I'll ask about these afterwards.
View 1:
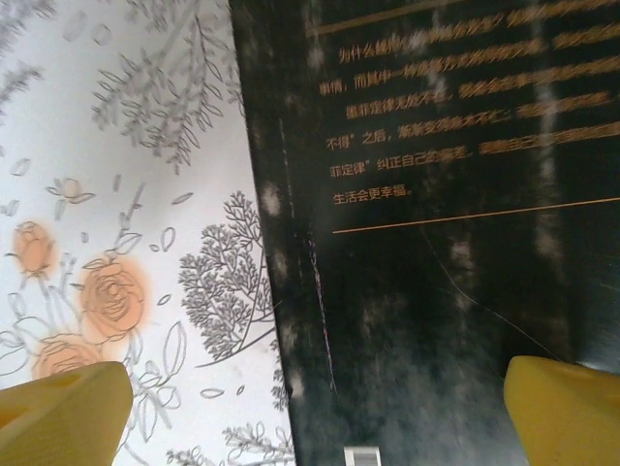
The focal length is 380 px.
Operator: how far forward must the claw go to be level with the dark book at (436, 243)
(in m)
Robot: Something like 0.018 meters.
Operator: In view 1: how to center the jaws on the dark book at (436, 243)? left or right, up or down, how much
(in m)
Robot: Jog 0.031 meters to the right and 0.028 meters up.
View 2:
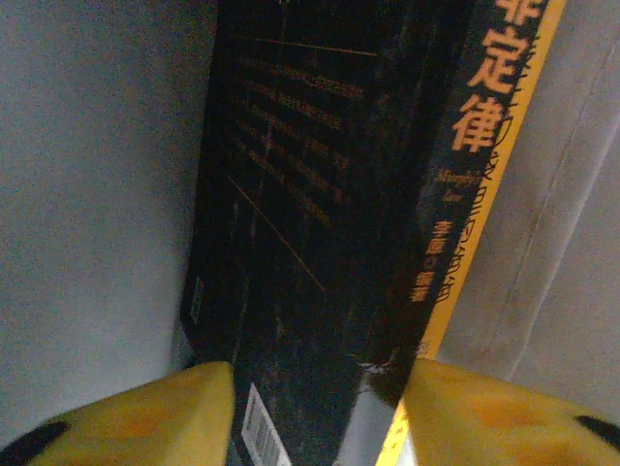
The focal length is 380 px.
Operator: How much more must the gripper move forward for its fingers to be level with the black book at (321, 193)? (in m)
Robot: Roughly 0.020 meters.
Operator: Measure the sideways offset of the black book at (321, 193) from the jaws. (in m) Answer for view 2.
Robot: 0.001 meters to the right.
